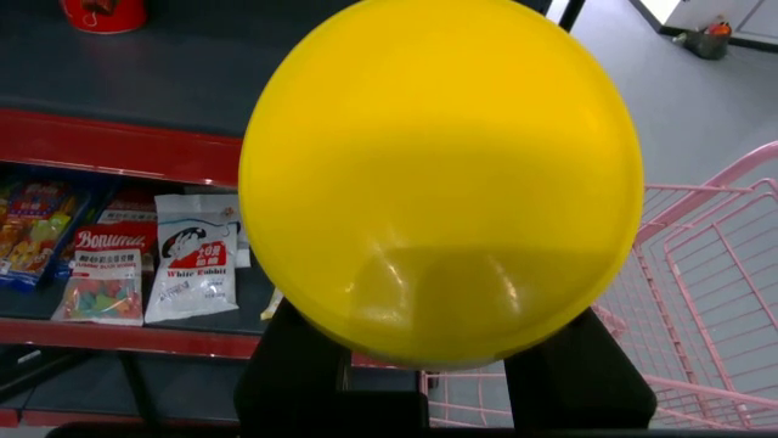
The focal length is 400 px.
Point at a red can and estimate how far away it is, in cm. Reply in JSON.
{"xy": [88, 20], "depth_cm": 35.9}
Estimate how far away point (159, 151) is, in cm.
30.6
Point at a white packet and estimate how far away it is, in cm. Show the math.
Pixel: (192, 291)
Endpoints: (191, 196), (191, 315)
Apparent size = 315 - 196 = 119 px
Actual size ≈ 20.9 cm
Distance = focal length × actual size / apparent size = 400 × 20.9 / 119 = 70.3 cm
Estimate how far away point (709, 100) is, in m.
2.522
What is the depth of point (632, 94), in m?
2.440
